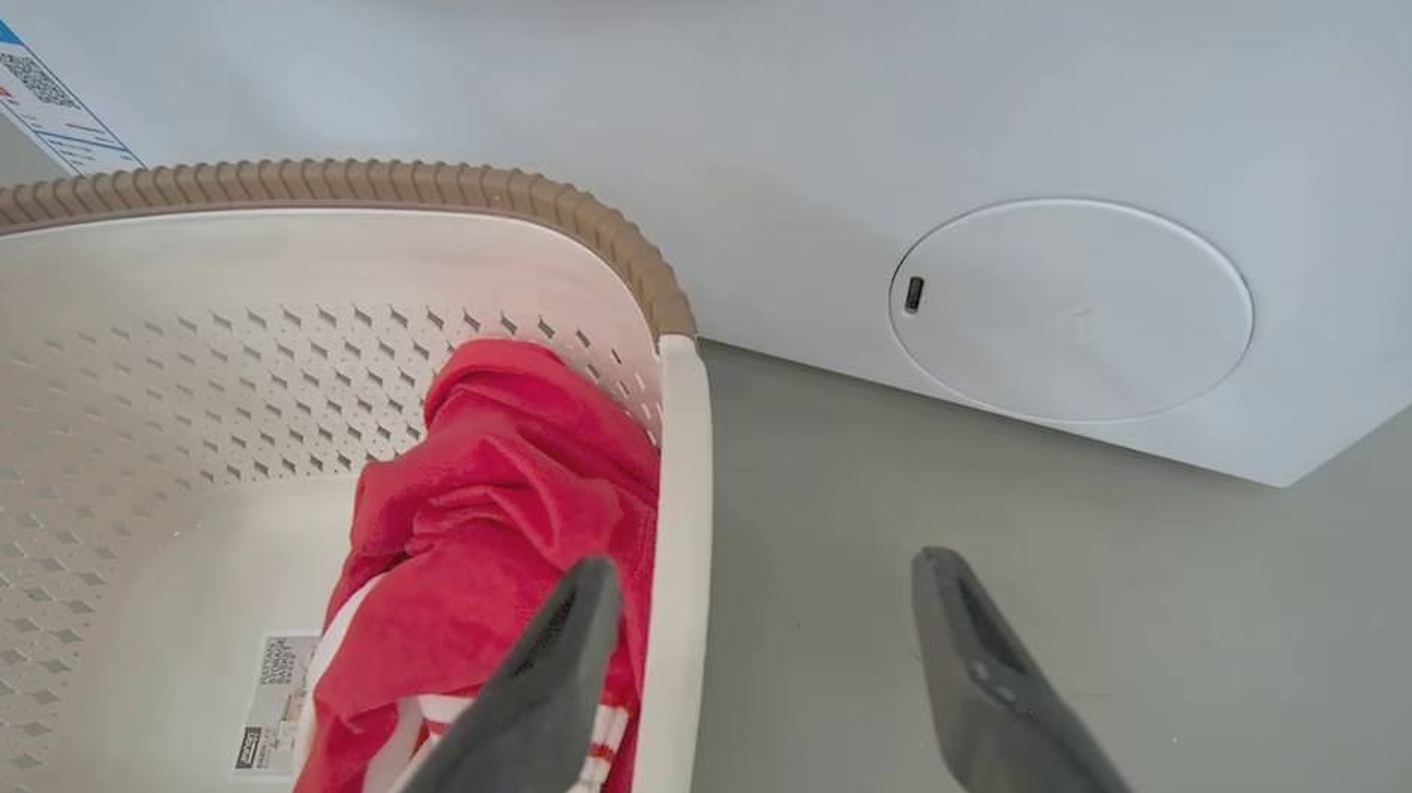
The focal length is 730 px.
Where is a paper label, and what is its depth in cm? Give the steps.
Pixel: (278, 696)
Endpoints: (263, 777), (287, 633)
Apparent size = √((287 - 263)² + (777 - 633)²) = 146 px
True size ≈ 5.2 cm
Distance from the camera = focal length · true size / apparent size = 730 · 5.2 / 146 = 26.0 cm
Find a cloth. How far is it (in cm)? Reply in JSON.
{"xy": [517, 495], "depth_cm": 17.1}
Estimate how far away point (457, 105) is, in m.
0.217
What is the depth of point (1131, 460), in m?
0.283
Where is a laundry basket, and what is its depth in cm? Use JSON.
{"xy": [118, 356], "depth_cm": 23.3}
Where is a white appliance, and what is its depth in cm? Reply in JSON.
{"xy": [1341, 117], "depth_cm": 13.5}
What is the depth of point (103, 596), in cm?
27.4
